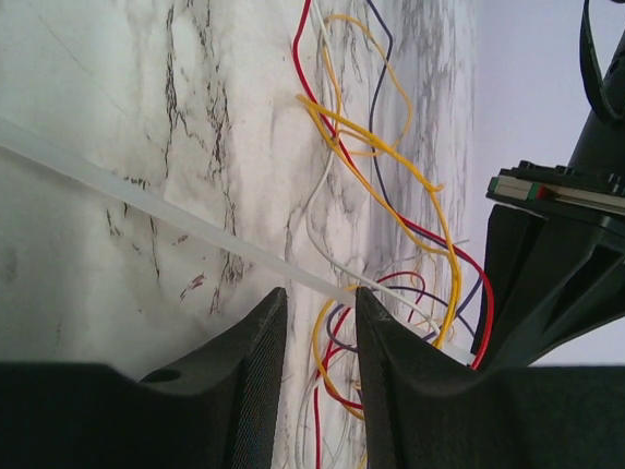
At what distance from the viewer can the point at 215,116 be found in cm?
13.8

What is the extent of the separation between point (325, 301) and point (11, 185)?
0.487 ft

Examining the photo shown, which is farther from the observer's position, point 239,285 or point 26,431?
point 239,285

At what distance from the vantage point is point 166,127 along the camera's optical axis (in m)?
0.120

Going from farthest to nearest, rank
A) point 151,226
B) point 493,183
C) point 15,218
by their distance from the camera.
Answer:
point 493,183 → point 151,226 → point 15,218

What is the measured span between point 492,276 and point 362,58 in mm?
146

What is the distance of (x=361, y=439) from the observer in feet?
0.865

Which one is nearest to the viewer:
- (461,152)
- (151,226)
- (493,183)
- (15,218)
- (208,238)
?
(15,218)

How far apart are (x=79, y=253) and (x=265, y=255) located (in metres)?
0.075

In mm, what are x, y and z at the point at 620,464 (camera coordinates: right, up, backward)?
(21, -16, -28)

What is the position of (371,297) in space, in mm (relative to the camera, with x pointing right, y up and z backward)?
(19, -20, -134)

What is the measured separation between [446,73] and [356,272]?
0.325 metres

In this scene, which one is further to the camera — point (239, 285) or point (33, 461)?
point (239, 285)

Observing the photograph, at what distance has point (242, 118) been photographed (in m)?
0.151

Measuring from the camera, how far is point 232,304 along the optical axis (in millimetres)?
148

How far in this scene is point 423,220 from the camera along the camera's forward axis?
0.390 m

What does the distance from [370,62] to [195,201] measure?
175 millimetres

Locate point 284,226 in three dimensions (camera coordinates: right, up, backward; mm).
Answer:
(-12, 3, -177)

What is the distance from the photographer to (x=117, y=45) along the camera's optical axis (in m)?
0.107

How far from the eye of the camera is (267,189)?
0.166 meters

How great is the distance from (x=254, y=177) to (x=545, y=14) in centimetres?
74.6

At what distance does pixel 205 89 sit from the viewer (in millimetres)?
134

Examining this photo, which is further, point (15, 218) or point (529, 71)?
point (529, 71)
